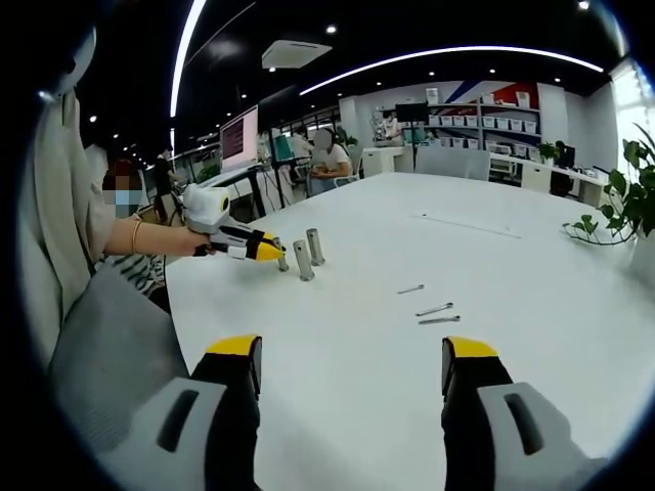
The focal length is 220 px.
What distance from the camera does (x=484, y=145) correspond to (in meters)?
3.727

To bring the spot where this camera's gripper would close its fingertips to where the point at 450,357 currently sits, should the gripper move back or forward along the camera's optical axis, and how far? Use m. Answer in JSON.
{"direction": "back", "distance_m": 0.042}

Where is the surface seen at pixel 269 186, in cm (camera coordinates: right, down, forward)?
(-76.1, -62.7, 212.2)

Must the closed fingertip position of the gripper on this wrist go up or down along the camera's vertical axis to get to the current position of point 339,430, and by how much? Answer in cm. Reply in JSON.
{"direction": "down", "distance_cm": 9.6}

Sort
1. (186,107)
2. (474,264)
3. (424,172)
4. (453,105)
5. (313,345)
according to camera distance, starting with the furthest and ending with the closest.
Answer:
(453,105)
(186,107)
(424,172)
(474,264)
(313,345)

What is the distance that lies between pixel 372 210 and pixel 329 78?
207.45 inches

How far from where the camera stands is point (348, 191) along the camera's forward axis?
86.4 centimetres

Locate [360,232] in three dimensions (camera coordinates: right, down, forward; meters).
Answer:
(0.042, -0.031, 0.487)

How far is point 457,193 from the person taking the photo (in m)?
0.693

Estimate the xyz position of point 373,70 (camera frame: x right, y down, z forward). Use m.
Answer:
(0.793, -4.550, 4.160)

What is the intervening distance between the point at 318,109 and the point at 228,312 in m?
6.680

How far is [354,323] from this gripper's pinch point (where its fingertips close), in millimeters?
131

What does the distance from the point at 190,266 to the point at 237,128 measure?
64.6cm

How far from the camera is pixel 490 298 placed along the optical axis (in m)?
0.242

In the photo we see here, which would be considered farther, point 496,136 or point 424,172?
point 496,136

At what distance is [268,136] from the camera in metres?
1.820

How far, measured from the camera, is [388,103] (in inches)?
194.70

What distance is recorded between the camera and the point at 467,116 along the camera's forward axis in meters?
3.750

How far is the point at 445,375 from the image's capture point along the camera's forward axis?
8.3 cm

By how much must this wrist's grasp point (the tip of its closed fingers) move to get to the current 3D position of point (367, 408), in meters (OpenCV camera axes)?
(0.019, 0.084, 0.027)

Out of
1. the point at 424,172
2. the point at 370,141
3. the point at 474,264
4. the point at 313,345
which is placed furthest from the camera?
the point at 370,141

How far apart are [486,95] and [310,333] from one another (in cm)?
567.5

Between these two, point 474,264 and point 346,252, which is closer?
point 474,264

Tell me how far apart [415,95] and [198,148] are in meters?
5.905

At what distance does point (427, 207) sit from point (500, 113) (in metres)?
5.116

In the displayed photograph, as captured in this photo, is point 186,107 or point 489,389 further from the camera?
point 186,107

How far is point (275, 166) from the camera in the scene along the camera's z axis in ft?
6.229
